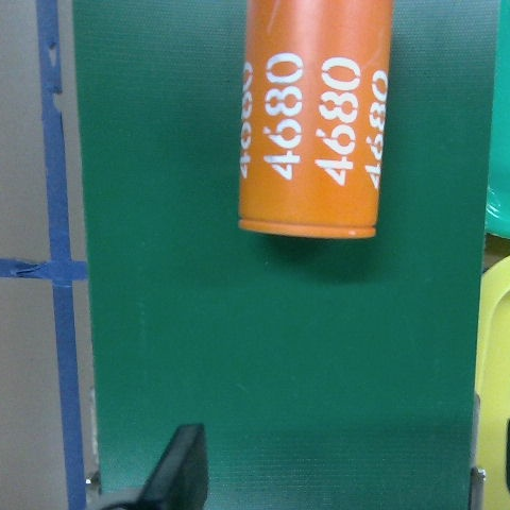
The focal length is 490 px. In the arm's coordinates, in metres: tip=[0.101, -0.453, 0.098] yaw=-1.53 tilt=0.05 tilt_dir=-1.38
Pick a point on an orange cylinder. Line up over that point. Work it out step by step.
Orange cylinder: at (318, 53)
Where the gripper would land: (342, 393)
Gap right in the picture ≈ -0.009 m
Gap up in the picture ≈ 0.115 m
Picture right, in the arm's axes = (cos(yaw), sin(yaw)) = (cos(-1.53), sin(-1.53)) = (0.041, -0.999)
Picture up, in the arm's axes = (-sin(yaw), cos(yaw)) = (0.999, 0.041)
Move = gap right · picture right + gap up · picture up = -0.009 · (0.041, -0.999) + 0.115 · (0.999, 0.041) = (0.115, 0.014) m
Target = tip + move = (0.101, -0.453) + (0.115, 0.014) = (0.216, -0.439) m
Length of the move = √(0.115² + 0.014²) = 0.116 m
Already lined up (within 0.02 m)? 0.116 ≥ 0.02, so no
